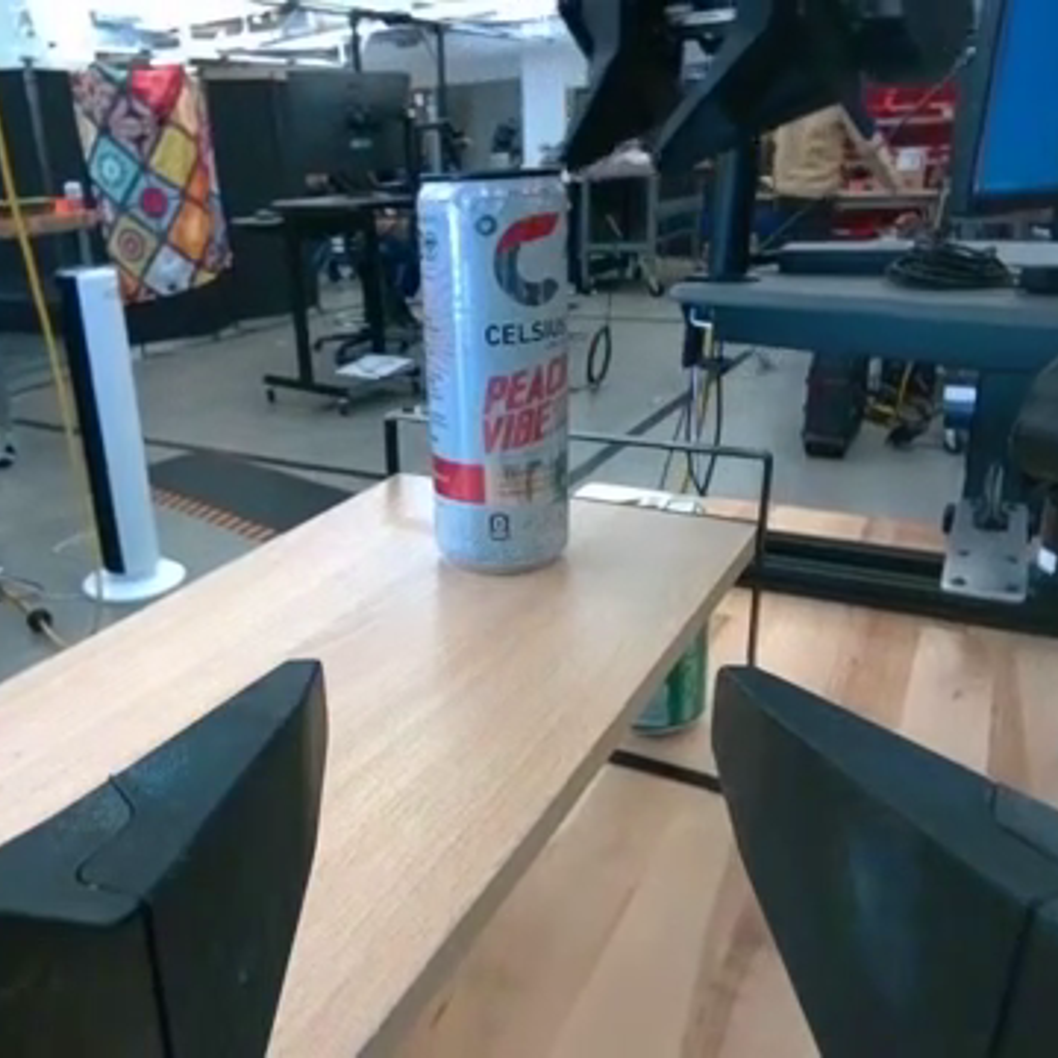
the silver can seen at (495, 260) width (millimetres):
54
physical length of the silver can seen at (495, 260) (millimetres):
152
